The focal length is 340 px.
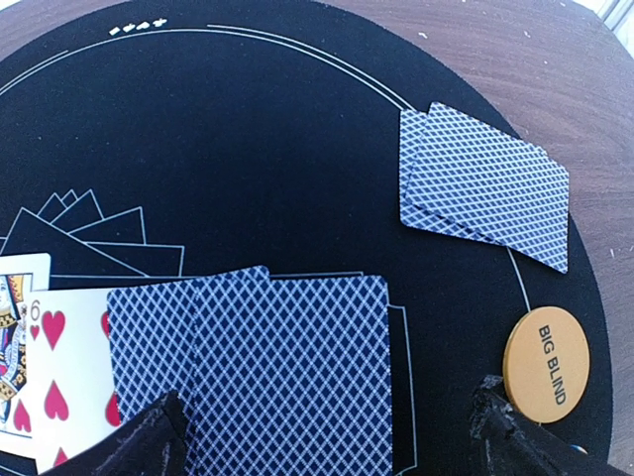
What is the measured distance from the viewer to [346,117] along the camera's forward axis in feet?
0.47

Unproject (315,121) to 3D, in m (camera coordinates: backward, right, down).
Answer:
(-0.142, -0.003, -0.050)

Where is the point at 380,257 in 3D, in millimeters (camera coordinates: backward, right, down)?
(-121, 22, 8)

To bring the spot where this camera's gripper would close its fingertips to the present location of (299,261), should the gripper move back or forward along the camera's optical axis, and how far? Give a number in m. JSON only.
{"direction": "forward", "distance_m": 0.026}

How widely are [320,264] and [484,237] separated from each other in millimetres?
69

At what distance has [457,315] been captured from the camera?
0.379 ft

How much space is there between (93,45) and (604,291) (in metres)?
0.33

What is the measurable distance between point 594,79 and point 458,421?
0.946ft

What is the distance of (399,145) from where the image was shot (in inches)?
5.56

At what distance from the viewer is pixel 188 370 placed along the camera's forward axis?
0.321 feet

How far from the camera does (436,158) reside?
0.14 meters

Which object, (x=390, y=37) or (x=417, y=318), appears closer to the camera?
(x=417, y=318)

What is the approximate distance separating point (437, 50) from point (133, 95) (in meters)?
0.17

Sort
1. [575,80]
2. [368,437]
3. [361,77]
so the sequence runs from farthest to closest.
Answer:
[575,80], [361,77], [368,437]

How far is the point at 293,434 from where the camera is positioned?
0.09 meters

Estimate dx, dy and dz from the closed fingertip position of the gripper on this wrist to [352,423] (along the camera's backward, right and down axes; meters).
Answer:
(-0.004, 0.008, 0.006)

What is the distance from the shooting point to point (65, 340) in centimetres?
9.7

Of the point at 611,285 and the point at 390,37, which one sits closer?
the point at 611,285

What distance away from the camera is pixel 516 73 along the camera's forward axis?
180 millimetres

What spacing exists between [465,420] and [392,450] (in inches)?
1.13

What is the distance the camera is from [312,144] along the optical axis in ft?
0.45

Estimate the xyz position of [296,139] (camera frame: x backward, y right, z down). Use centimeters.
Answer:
(-13.7, -1.0, -4.0)

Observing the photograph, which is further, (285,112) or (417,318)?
(285,112)

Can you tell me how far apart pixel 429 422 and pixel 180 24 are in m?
0.24

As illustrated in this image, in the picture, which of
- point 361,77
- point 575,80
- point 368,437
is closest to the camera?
point 368,437

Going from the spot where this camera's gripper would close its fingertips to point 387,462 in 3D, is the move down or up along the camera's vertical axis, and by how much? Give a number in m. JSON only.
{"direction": "down", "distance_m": 0.020}

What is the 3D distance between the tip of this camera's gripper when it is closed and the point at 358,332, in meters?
0.03
